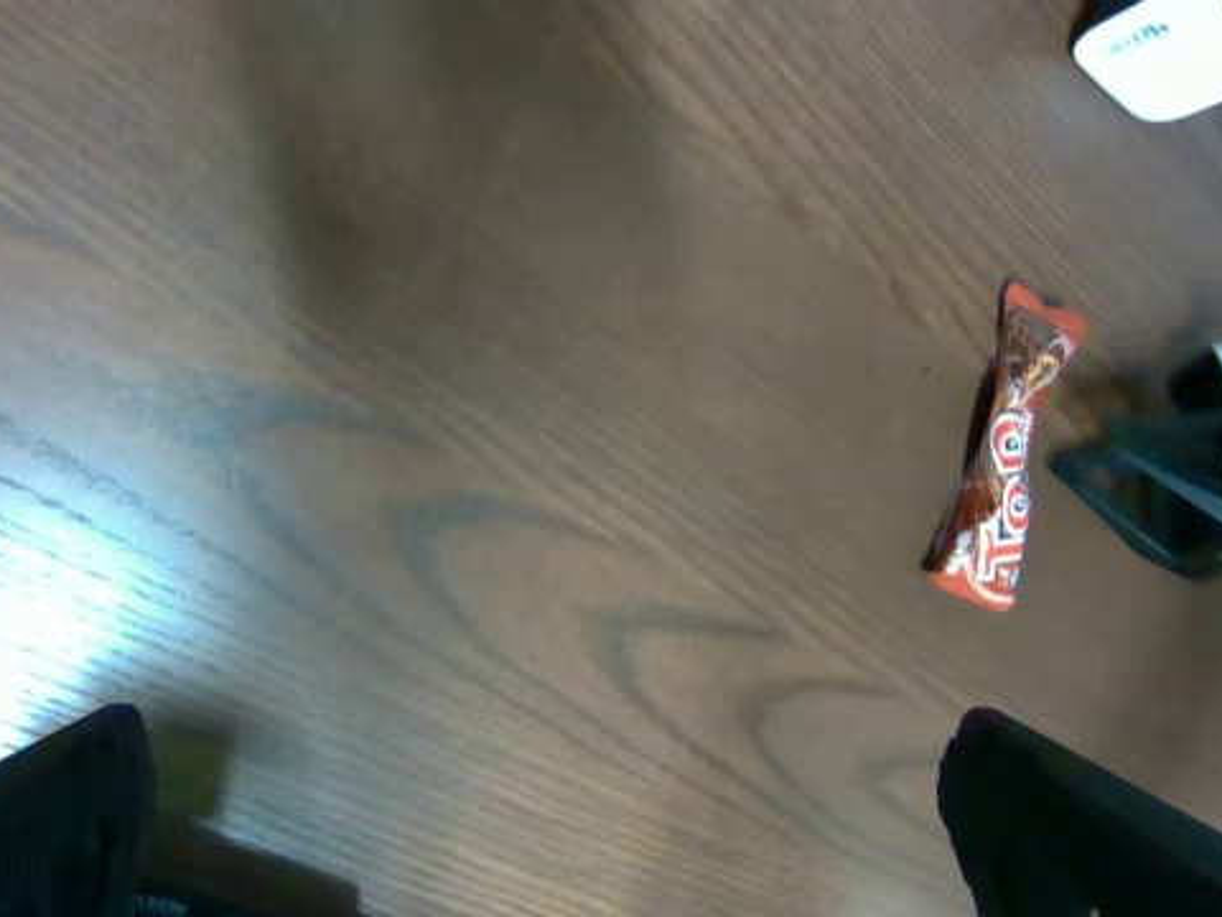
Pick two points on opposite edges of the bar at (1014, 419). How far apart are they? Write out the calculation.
Physical size ≈ 17.8 cm
Edge pixels: (963, 598), (1048, 304)
Size in the image = √((1048 − 963)² + (598 − 304)²) = 306 px
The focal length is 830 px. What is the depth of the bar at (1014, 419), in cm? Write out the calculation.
Depth = focal length × physical size / size in the image = 830 × 17.8 / 306 = 48.3 cm
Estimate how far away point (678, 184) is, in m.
0.381
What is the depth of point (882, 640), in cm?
45.9
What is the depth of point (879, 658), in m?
0.461
